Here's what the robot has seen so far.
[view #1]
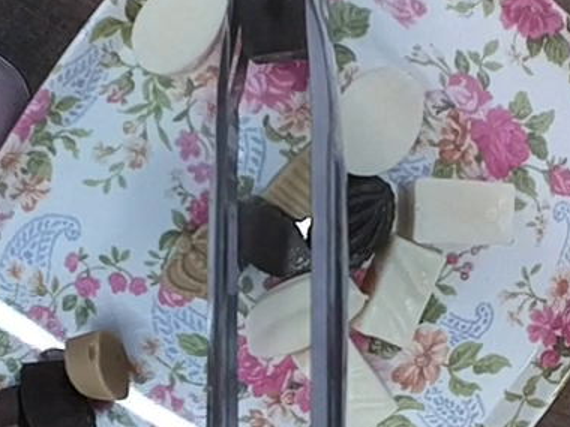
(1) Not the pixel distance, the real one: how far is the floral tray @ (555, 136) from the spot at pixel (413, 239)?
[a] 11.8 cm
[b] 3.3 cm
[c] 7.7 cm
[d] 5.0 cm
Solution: c
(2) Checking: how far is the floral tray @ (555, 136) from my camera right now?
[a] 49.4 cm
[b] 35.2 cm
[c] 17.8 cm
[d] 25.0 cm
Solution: c
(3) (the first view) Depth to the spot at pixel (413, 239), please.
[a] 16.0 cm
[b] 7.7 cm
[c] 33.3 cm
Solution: a
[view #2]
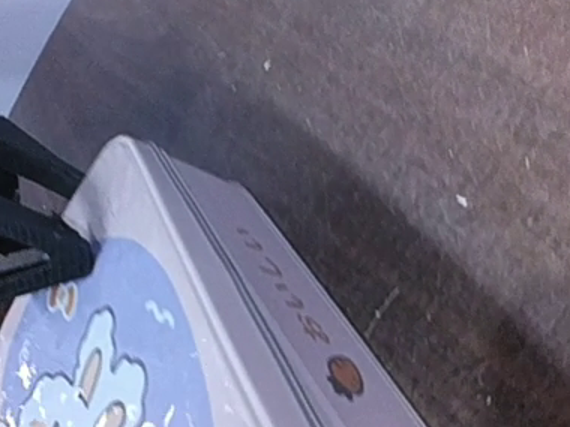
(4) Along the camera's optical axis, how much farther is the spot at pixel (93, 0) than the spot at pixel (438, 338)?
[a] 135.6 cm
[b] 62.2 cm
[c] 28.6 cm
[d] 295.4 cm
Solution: c
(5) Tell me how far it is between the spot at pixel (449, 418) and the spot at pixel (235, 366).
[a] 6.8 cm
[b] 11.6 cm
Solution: a
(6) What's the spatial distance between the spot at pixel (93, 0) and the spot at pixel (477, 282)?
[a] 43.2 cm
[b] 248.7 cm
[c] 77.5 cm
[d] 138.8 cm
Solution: a
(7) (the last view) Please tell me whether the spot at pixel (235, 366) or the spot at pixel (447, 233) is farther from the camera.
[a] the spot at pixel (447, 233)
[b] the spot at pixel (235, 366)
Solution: a
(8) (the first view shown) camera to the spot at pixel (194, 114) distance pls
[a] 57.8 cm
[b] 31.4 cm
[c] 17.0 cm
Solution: c
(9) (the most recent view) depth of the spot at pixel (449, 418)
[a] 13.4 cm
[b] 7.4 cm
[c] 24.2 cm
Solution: a
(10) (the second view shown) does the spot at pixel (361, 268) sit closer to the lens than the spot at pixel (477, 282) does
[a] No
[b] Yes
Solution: a
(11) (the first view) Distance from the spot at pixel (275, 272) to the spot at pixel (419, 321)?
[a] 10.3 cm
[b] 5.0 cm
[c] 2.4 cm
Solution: b
